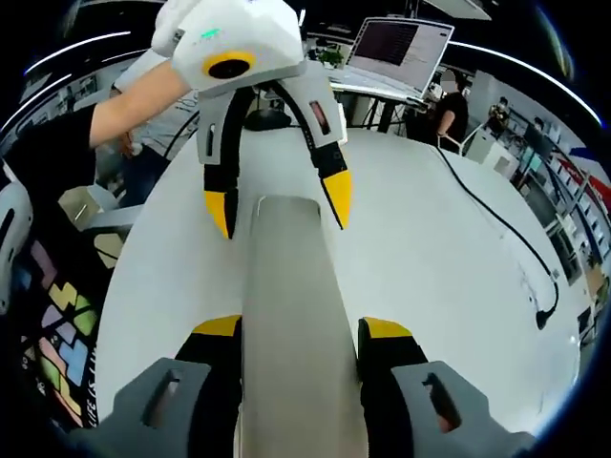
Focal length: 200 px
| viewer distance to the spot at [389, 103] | 49.3cm |
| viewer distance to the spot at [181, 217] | 19.7cm |
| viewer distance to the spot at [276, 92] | 12.5cm |
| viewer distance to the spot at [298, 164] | 28.4cm |
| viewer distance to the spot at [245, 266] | 16.8cm |
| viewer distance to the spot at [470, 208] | 28.0cm |
